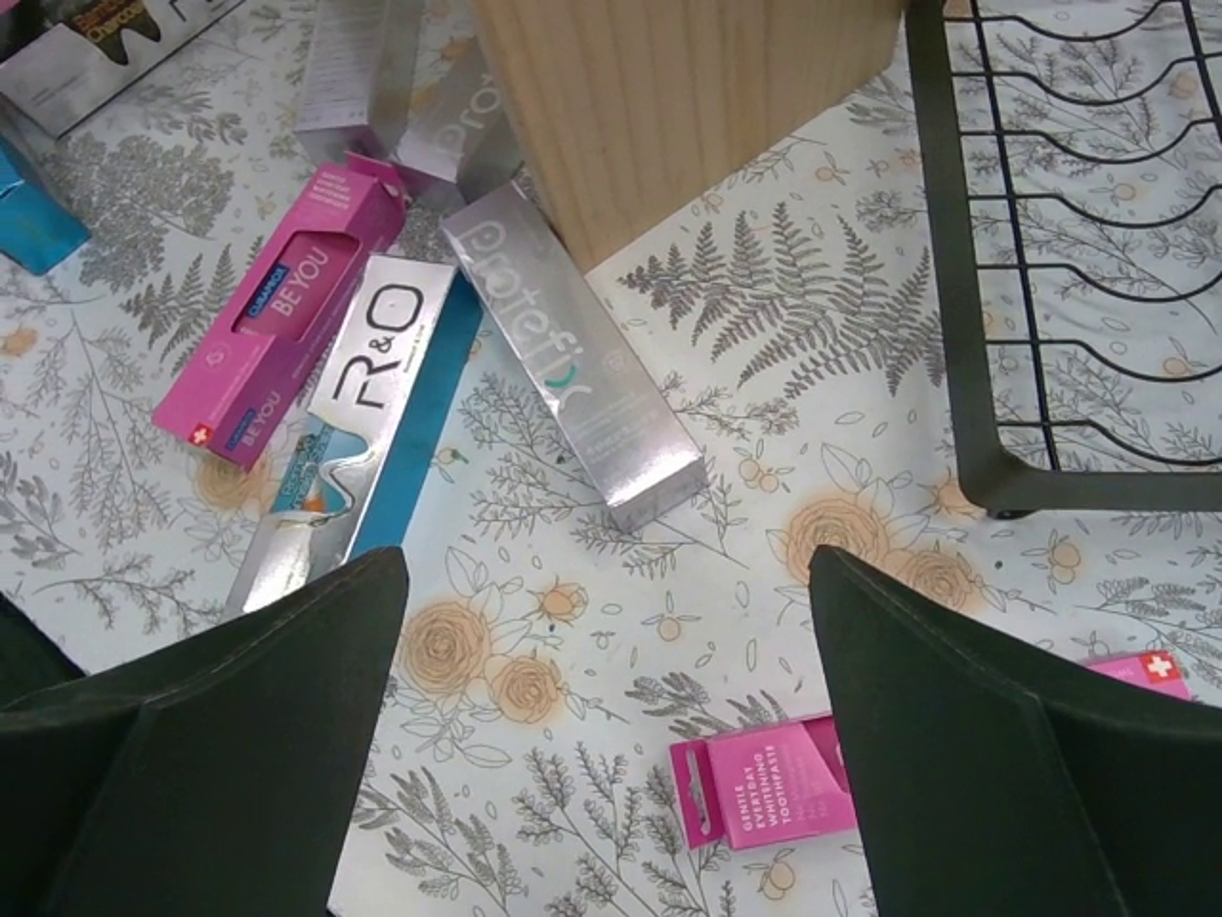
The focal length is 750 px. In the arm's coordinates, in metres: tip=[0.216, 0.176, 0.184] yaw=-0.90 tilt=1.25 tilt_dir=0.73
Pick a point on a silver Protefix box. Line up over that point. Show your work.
Silver Protefix box: at (621, 428)
Where the gripper would land: (681, 664)
Gap right in the picture ≈ -0.017 m
Gap up in the picture ≈ 0.088 m
Picture right, in the arm's axes = (cos(yaw), sin(yaw)) = (cos(-0.90), sin(-0.90)) = (0.622, -0.783)
Picture up, in the arm's axes = (-sin(yaw), cos(yaw)) = (0.783, 0.622)
Move = gap right × picture right + gap up × picture up = -0.017 × (0.622, -0.783) + 0.088 × (0.783, 0.622) = (0.058, 0.068) m
Target = tip + move = (0.216, 0.176) + (0.058, 0.068) = (0.274, 0.244) m
Distance to move = √(0.058² + 0.068²) = 0.089 m
Lined up to begin with (within 0.02 m)? 0.089 ≥ 0.02, so no
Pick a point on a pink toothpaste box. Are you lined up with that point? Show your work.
Pink toothpaste box: at (277, 323)
Where the gripper would land: (681, 664)
Gap right in the picture ≈ -0.189 m
Gap up in the picture ≈ 0.160 m
Picture right, in the arm's axes = (cos(yaw), sin(yaw)) = (cos(-0.90), sin(-0.90)) = (0.622, -0.783)
Picture up, in the arm's axes = (-sin(yaw), cos(yaw)) = (0.783, 0.622)
Move = gap right × picture right + gap up × picture up = -0.189 × (0.622, -0.783) + 0.160 × (0.783, 0.622) = (0.008, 0.248) m
Target = tip + move = (0.216, 0.176) + (0.008, 0.248) = (0.224, 0.424) m
Distance to move = √(0.008² + 0.248²) = 0.248 m
Lined up (within 0.02 m)? 0.248 ≥ 0.02, so no
